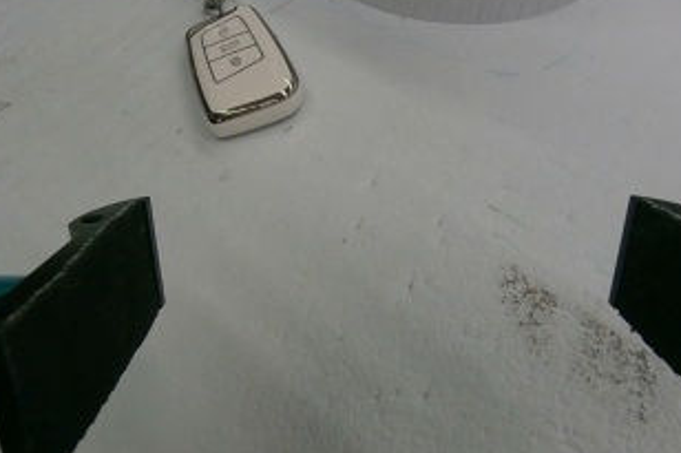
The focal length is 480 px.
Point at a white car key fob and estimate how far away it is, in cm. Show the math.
Position in the image: (244, 71)
Opposite edges: (198, 83), (284, 54)
Apparent span = √((284 − 198)² + (83 − 54)²) = 91 px
Real span ≈ 3.6 cm
Depth = focal length × real span / apparent span = 480 × 3.6 / 91 = 19.0 cm
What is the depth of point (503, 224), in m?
0.165
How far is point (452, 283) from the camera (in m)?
0.153
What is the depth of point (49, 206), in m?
0.175
